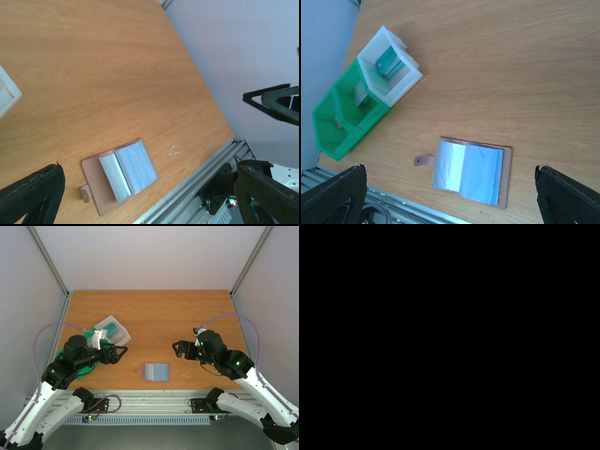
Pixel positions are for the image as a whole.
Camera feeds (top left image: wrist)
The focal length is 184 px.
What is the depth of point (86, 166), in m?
0.340
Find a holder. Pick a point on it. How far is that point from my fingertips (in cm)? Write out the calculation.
Where the fingertips would meet: pixel (149, 175), depth ≈ 9.5 cm
Holder: pixel (95, 182), depth ≈ 33.8 cm
Ahead = object depth - fingertip depth = 33.8 - 9.5 = 24.3 cm
Right of the fingertips ≈ -9.7 cm
Down from the fingertips ≈ 9.9 cm
Distance = √(ahead² + right² + down²) = √(24.3² + (-9.7)² + 9.9²) = 28.0 cm
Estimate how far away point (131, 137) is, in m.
0.433
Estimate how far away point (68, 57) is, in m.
0.422
